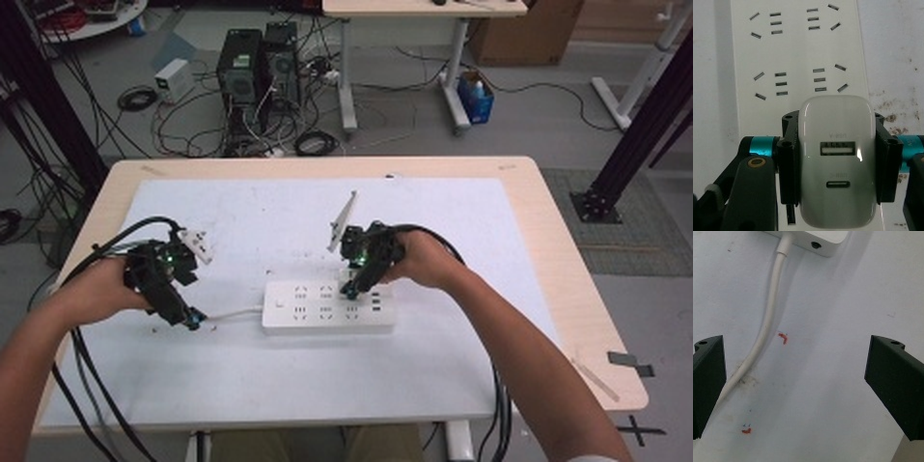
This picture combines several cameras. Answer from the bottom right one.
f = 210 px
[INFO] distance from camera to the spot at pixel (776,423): 19.9 centimetres
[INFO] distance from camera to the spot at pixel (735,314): 18.5 centimetres
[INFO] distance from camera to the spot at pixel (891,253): 20.2 centimetres
